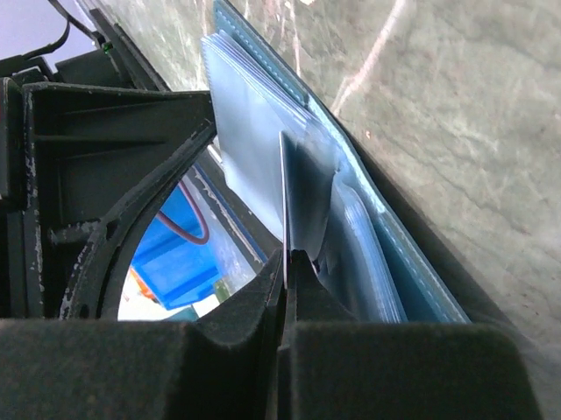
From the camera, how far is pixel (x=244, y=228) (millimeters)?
Maybe 300 millimeters.

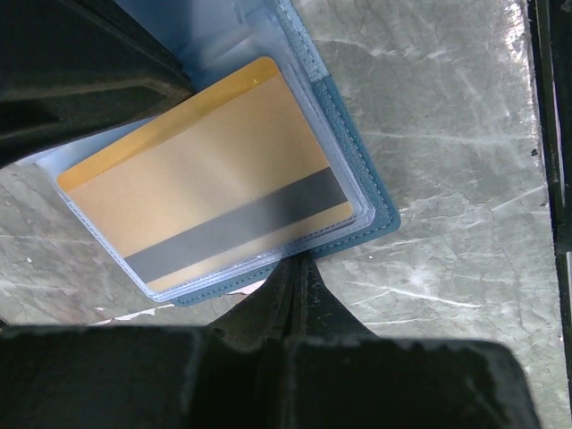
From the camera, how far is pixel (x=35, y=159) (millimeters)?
Maybe 145 millimeters.

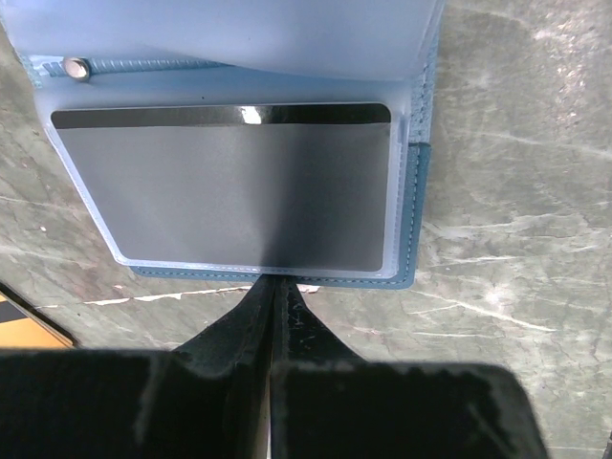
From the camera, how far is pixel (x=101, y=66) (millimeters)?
Maybe 98 millimeters.

